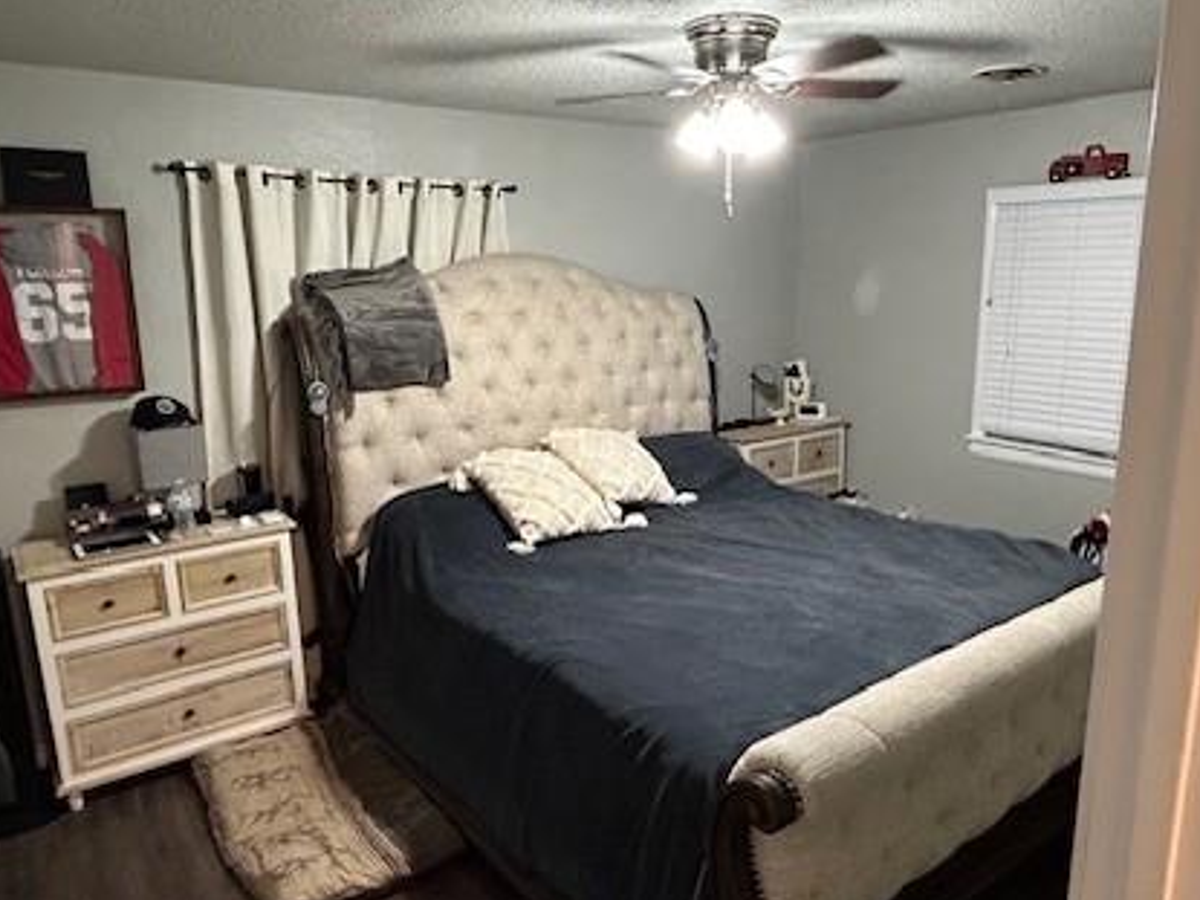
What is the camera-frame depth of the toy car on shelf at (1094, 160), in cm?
362.5
